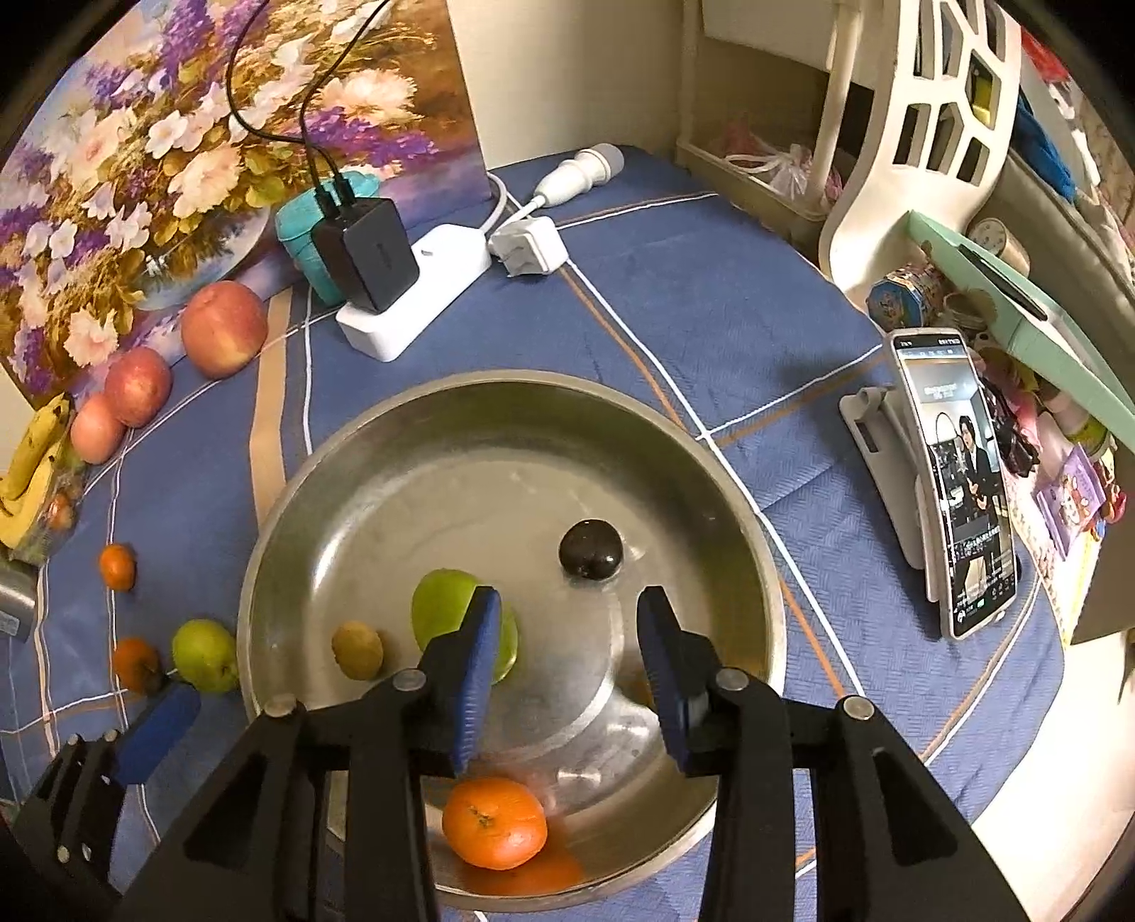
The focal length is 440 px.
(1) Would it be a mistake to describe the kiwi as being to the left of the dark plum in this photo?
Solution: no
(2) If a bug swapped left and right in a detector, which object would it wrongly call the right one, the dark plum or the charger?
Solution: the charger
